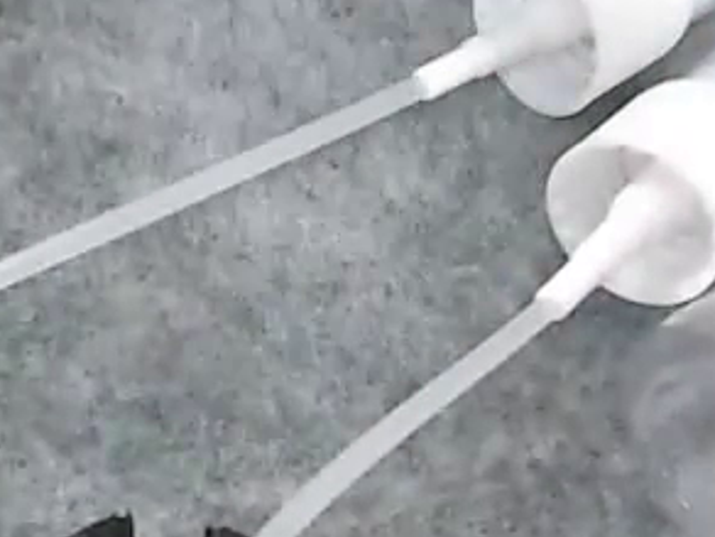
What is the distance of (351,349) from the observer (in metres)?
0.15

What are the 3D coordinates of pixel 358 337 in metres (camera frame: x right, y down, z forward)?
(0.000, 0.009, 0.148)

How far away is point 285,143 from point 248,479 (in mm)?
46

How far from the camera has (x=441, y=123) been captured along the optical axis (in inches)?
6.31

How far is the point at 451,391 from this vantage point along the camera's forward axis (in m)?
0.15

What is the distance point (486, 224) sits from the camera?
0.15 metres

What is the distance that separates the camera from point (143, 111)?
5.90 inches

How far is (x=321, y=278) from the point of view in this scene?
14.8 centimetres

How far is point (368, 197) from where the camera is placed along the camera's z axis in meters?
0.15

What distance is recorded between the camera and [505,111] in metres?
0.16

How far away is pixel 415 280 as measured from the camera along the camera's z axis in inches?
5.97

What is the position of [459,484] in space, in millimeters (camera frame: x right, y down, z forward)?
(13, 28, 148)

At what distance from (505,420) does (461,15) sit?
5.8cm

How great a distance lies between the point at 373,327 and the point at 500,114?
3.7 cm

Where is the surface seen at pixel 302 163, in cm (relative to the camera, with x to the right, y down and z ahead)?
(-0.8, -1.4, 15.4)
